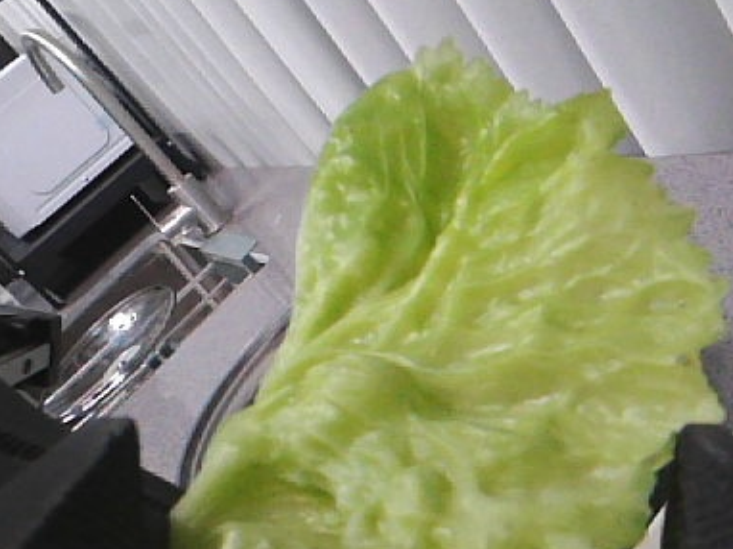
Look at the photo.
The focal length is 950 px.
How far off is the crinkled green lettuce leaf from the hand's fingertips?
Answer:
~2 cm.
